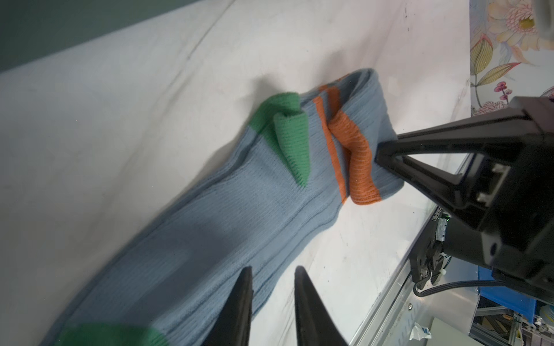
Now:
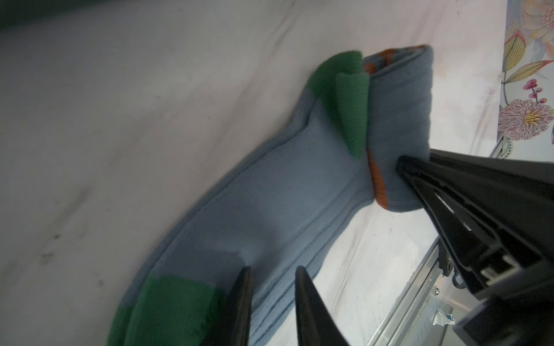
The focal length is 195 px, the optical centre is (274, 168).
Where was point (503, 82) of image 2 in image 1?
[474, 85]
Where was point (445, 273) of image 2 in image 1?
[418, 287]
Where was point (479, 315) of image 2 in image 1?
moved
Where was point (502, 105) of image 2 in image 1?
[476, 108]
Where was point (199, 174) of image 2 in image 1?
[78, 252]
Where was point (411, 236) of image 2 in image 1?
[374, 258]
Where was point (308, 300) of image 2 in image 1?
on the gripper
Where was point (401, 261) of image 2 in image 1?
[363, 285]
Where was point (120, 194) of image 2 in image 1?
out of view
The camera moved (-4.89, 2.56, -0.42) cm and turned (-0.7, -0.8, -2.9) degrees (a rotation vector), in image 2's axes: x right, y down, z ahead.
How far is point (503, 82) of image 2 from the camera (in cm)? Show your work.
Same point in image 1: (474, 85)
Lens distortion: small, but non-square pixels can throw off triangulation
Depth by eye ≈ 45.3 cm
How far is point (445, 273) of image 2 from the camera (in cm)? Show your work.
Same point in image 1: (418, 287)
Lens distortion: small, but non-square pixels can throw off triangulation
Depth by eye ≈ 30.7 cm
